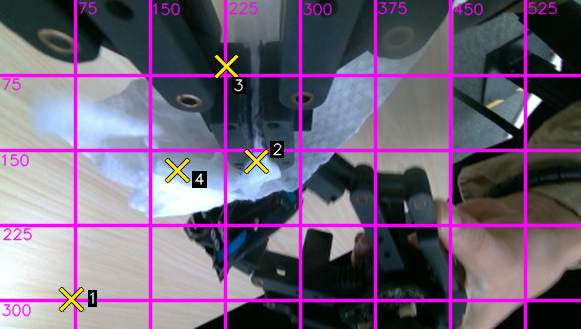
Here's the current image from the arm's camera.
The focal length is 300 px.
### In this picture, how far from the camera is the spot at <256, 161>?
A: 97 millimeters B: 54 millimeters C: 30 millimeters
A

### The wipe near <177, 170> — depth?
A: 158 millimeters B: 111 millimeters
B

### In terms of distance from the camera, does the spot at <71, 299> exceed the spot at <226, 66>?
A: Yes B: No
A

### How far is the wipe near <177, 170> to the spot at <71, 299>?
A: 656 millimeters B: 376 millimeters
B

